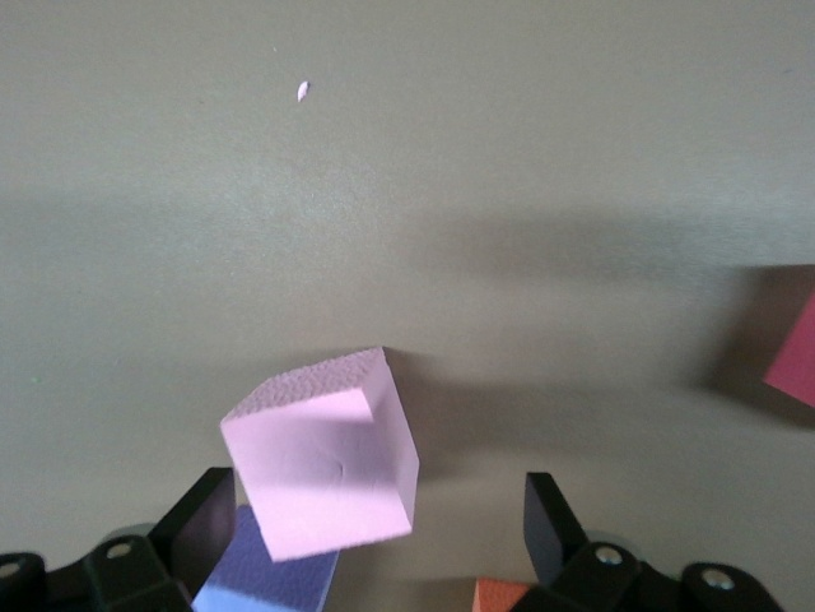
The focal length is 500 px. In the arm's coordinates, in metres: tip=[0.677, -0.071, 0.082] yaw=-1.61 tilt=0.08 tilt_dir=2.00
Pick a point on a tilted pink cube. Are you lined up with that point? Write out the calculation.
Tilted pink cube: at (326, 453)
Going straight down, the gripper lands at: (388, 468)
Offset right in the picture ≈ -0.024 m
Offset up in the picture ≈ 0.005 m
Picture right, in the arm's axes = (cos(yaw), sin(yaw)) = (cos(-1.61), sin(-1.61)) = (-0.039, -0.999)
Picture up, in the arm's axes = (-sin(yaw), cos(yaw)) = (0.999, -0.039)
Move = offset right * picture right + offset up * picture up = -0.024 * (-0.039, -0.999) + 0.005 * (0.999, -0.039) = (0.006, 0.024) m
New position = tip + move = (0.677, -0.071) + (0.006, 0.024) = (0.683, -0.047) m
Length of the move = sqrt(0.006^2 + 0.024^2) = 0.025 m
Lined up (within 0.02 m)? 0.025 >= 0.02, so no
